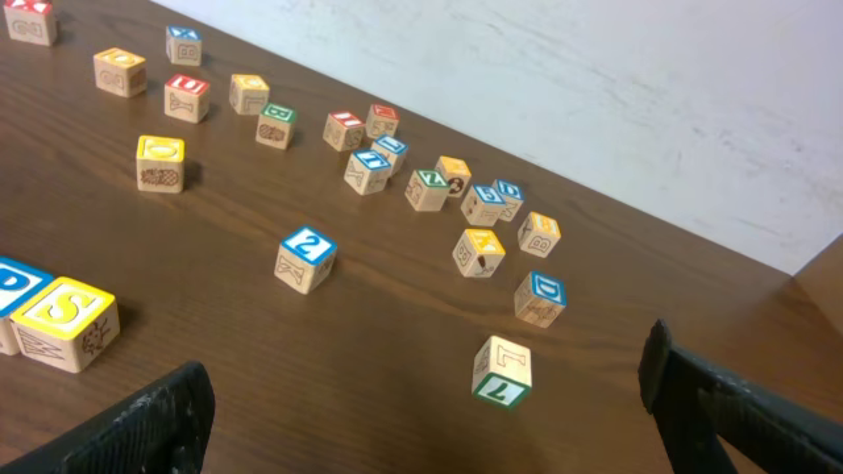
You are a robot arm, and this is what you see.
[INFO] forward gap from the fingertips along the gripper's pointing direction to the yellow block near (59,311): 96 mm.
[INFO] left or right from the gripper to the yellow block near (59,311): Left.
[INFO] TCP approach offset of the green-faced cube near (502,381): 136 mm.
[INFO] side offset from the gripper to the green-faced cube near (502,381): Right 53 mm.
